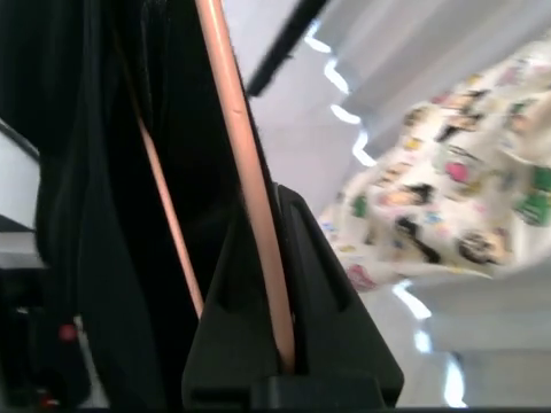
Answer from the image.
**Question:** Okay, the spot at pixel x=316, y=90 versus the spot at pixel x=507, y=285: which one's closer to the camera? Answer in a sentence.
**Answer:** The spot at pixel x=507, y=285 is closer.

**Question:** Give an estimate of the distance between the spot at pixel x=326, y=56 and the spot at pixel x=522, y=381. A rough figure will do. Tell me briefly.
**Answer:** 130cm

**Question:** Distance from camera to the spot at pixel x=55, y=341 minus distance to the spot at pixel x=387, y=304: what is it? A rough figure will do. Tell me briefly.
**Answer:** Approximately -68cm.

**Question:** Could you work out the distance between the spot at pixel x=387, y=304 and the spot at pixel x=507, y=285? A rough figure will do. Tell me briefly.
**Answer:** roughly 40cm

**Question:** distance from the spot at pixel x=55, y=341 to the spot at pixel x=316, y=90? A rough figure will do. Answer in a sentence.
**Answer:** I get 130cm.

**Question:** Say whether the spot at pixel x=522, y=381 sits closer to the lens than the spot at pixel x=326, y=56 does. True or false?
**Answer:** True.

